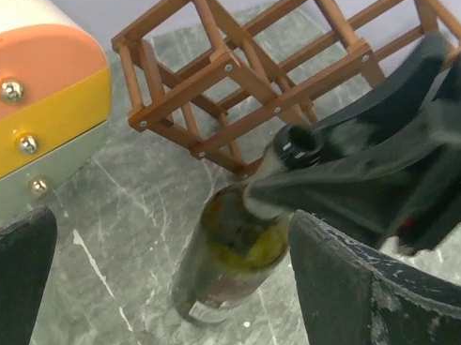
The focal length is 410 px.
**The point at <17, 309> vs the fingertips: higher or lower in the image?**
In the image, the point at <17, 309> appears lower than the fingertips.

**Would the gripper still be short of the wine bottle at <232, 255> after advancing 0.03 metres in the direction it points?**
Yep

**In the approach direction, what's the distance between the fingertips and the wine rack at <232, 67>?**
Around 236 millimetres to go.

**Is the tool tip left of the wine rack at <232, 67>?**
Yep

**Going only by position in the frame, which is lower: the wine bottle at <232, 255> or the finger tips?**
In the frame, the wine bottle at <232, 255> appears lower than the finger tips.

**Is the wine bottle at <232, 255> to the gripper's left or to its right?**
Right, that's it.

